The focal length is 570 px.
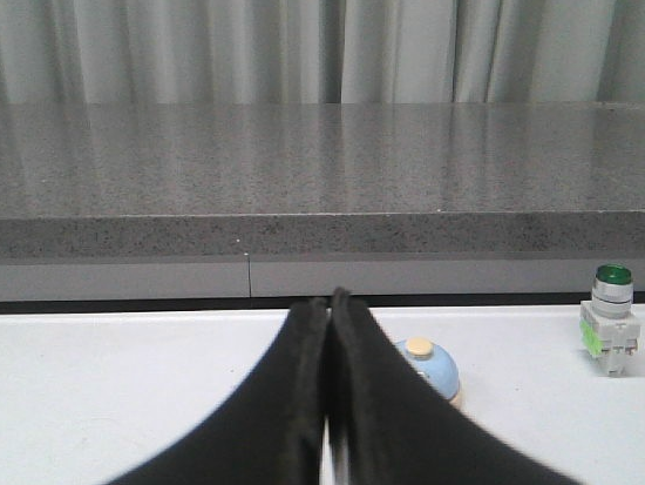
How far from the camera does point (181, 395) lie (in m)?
0.44

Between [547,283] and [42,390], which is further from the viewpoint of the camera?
[547,283]

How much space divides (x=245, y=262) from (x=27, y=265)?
0.653ft

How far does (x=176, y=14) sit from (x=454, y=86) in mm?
546

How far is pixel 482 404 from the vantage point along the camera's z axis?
422mm

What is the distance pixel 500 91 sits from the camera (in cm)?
110.8

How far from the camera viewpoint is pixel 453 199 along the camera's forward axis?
55.0 centimetres

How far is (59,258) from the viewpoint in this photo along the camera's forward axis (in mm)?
533

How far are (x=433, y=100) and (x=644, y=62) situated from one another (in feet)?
1.43

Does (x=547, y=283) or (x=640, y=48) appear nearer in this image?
(x=547, y=283)

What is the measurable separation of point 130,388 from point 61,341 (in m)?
0.10

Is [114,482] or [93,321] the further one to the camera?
[93,321]

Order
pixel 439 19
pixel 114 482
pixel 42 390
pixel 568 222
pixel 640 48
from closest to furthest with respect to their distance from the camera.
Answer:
1. pixel 114 482
2. pixel 42 390
3. pixel 568 222
4. pixel 439 19
5. pixel 640 48

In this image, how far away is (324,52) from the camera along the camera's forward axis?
3.530ft

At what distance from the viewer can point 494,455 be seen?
2.66 inches

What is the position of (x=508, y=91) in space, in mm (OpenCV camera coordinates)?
(368, -300, 1124)

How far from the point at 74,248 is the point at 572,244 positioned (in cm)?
45.1

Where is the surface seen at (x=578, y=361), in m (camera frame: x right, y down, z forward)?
(0.204, 0.094, 0.467)

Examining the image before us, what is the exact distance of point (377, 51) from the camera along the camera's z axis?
1.10 m

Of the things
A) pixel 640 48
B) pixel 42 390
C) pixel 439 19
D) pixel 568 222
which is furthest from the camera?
pixel 640 48

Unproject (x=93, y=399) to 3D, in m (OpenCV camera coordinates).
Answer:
(-0.168, 0.115, 0.434)

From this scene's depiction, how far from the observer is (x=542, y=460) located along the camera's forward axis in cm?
37.3

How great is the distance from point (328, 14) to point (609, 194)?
0.68 metres
